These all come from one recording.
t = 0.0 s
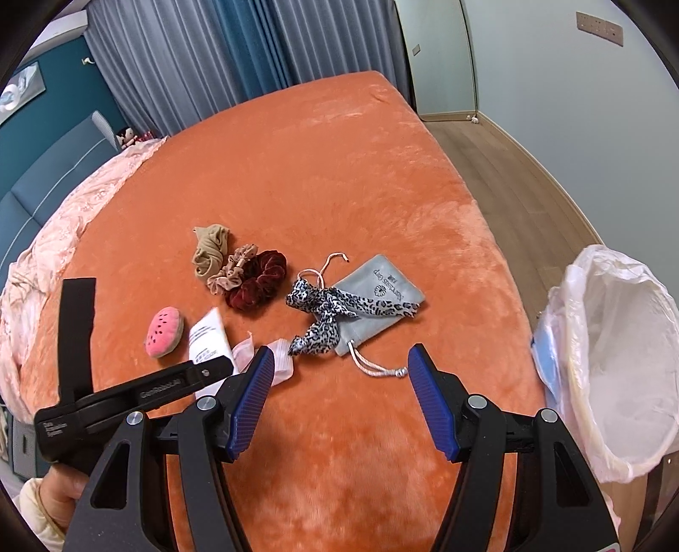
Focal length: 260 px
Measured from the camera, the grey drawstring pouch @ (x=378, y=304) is 22.7 centimeters away.
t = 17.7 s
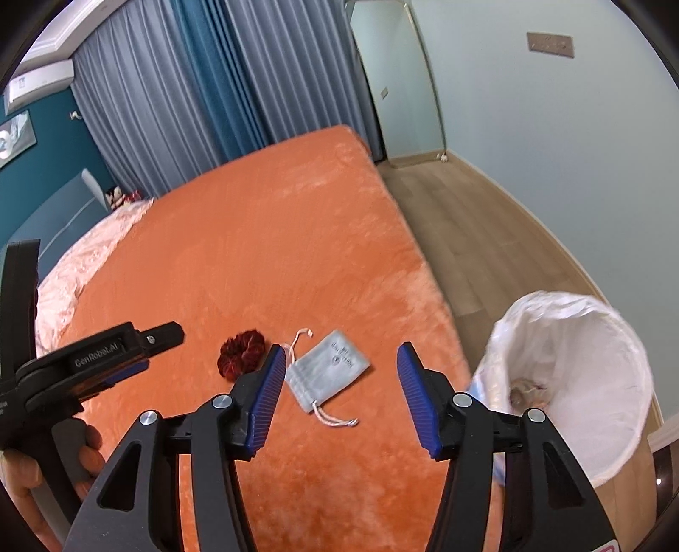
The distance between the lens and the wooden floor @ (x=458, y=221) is 122.2 centimeters.
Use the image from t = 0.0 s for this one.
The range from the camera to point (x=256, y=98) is 113.8 centimeters.
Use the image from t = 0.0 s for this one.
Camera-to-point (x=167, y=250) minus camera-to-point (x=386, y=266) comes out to 14.9 centimeters.
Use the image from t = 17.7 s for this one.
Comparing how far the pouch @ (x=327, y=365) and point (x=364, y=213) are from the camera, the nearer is the pouch @ (x=327, y=365).
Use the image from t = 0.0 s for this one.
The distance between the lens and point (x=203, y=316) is 29.7 centimeters.
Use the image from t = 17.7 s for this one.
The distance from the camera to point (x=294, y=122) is 164.3 centimeters.
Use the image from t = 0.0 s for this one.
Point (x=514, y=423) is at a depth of 6.9 centimeters.
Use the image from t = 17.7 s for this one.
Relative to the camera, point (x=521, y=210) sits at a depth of 107.6 centimeters.
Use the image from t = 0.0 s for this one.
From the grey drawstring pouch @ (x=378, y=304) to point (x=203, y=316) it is 21.8 centimeters.
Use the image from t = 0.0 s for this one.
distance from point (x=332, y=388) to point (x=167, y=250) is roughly 40.5 centimeters
